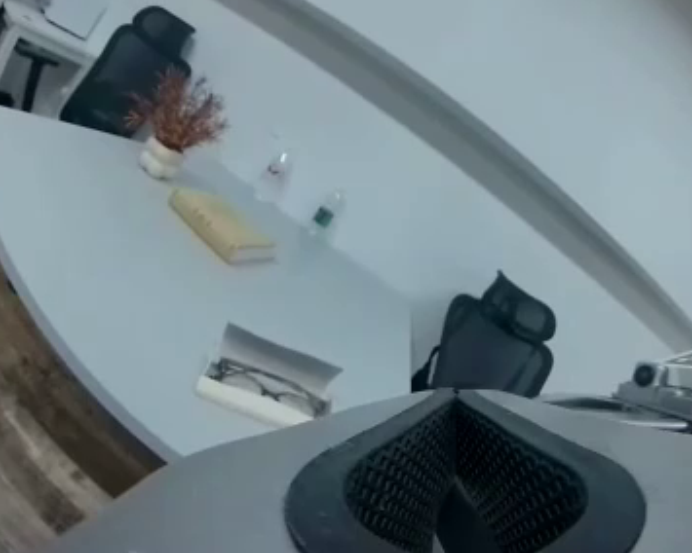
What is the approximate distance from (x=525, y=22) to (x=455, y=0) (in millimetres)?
297

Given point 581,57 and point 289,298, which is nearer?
point 289,298

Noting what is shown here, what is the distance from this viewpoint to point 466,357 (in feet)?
3.008

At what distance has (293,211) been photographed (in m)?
1.224

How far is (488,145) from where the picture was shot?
3.307 ft

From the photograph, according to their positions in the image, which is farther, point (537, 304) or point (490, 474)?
point (537, 304)

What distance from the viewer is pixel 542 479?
57mm

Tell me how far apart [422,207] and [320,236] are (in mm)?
422

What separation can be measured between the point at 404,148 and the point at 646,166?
3.493 feet

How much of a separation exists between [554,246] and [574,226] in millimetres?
131

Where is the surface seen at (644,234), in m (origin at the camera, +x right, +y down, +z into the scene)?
(1.227, -0.155, 0.809)

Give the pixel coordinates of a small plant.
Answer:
(168,133)

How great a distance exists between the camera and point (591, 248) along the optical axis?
1005 mm

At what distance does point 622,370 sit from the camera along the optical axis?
3.502 ft

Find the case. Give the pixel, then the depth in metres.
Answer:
[269,378], 0.382 metres

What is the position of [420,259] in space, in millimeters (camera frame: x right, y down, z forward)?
(294, -65, 1164)

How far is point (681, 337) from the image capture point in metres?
0.954

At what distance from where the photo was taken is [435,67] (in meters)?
0.872
